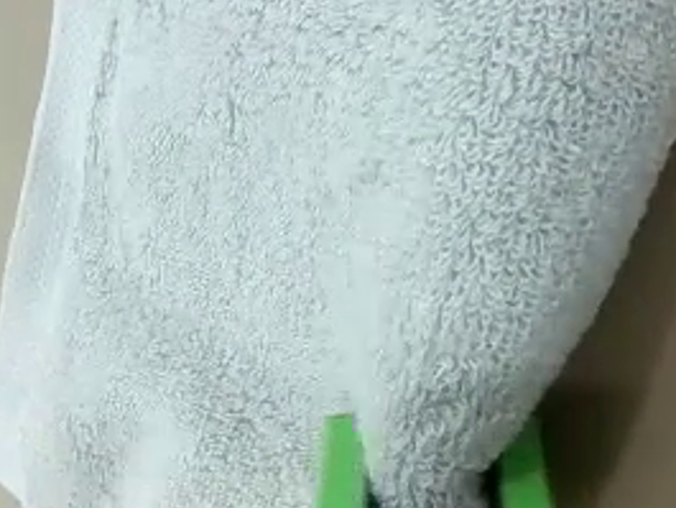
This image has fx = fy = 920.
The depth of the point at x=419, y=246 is 0.13 metres.
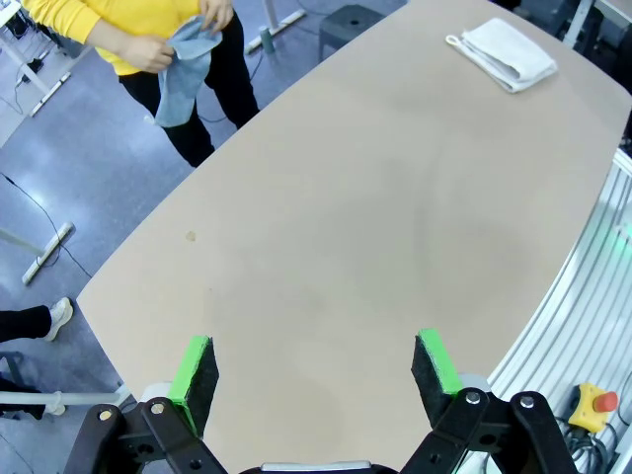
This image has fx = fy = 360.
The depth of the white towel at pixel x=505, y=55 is 0.61 metres.
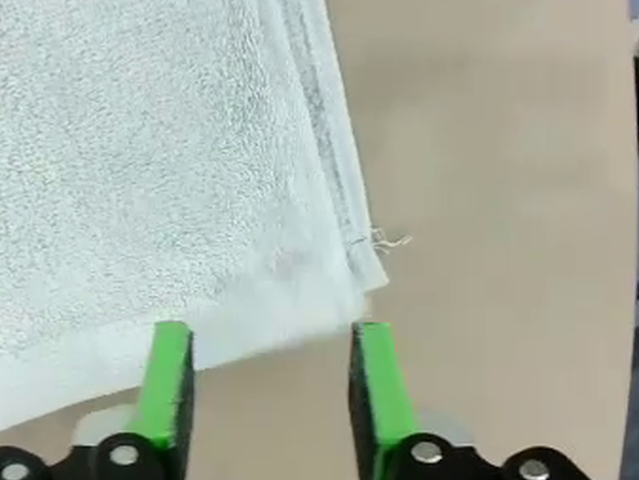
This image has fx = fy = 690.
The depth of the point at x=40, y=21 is 0.16 metres.
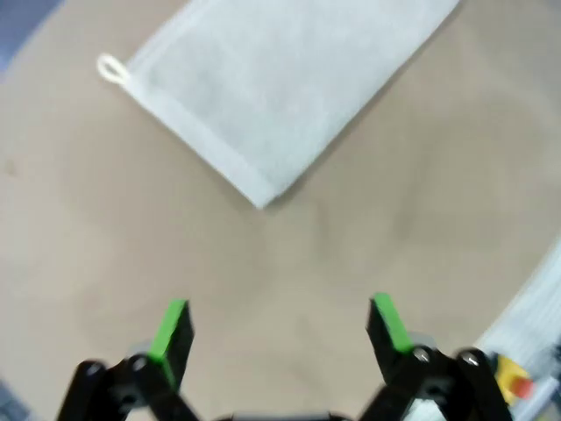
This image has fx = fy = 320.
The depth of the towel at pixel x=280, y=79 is 0.26 metres.
